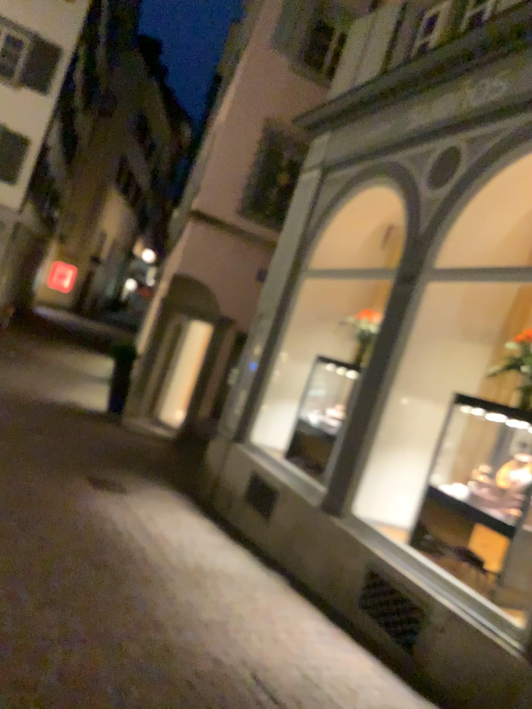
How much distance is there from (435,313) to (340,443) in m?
1.31

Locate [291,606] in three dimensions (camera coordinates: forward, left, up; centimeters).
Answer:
(412, -18, -178)

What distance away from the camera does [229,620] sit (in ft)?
11.8

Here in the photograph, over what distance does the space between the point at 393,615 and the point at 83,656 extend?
2.00 metres

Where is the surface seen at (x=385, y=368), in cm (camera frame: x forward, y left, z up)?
(483, -96, -17)

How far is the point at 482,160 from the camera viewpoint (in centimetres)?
448

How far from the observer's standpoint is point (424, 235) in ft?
15.8

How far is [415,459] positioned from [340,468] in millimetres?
620

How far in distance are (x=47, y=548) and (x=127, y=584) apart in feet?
2.00

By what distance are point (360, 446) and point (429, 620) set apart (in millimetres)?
1501

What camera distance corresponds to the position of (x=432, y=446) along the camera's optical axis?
16.1 feet

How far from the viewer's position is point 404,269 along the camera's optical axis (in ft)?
16.1

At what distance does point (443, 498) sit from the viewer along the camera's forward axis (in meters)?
4.18

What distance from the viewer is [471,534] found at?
13.9ft

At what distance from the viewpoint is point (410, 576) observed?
3.82m

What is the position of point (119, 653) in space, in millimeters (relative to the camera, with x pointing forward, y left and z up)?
(2779, 675, -1419)

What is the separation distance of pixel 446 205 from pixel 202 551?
3375mm

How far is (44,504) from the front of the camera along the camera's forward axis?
184 inches
